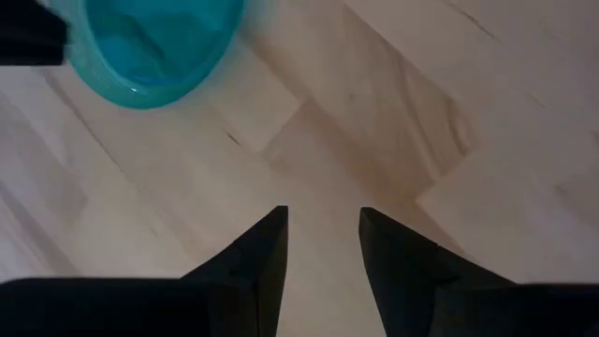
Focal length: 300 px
> How far off is the cyan plate at (151, 47) from whoever took this picture? Reply in plain English.
The camera is separated from the cyan plate at (151, 47) by 7.6 inches.
> Work out how far the spot at pixel (44, 61) is from the camera's viewpoint. Reply in plain English.
The range from the camera to the spot at pixel (44, 61) is 6.2 inches.
> Compute the depth of the spot at pixel (228, 136) in camera coordinates. Reply in plain English.
The depth at the spot at pixel (228, 136) is 7.7 inches.
> Between the spot at pixel (77, 194) and the spot at pixel (242, 86), which is at greater depth? Reply in plain English.
Checking the spot at pixel (77, 194) against the spot at pixel (242, 86), the farther from the camera turns out to be the spot at pixel (77, 194).
